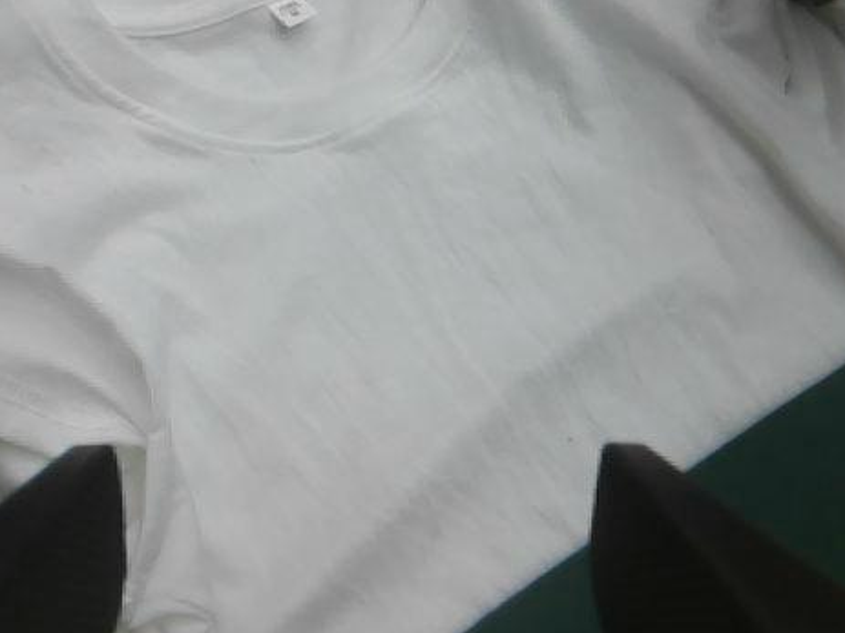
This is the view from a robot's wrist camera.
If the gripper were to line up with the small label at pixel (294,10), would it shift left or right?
Left.
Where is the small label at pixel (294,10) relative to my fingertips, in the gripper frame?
Left 1.0 in, then up 1.6 in, then forward 11.0 in.
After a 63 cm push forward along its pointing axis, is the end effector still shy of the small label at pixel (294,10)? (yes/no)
No.
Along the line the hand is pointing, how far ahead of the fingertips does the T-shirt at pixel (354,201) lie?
Approx. 9.6 in.
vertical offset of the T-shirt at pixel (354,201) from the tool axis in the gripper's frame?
Down 1.1 in.
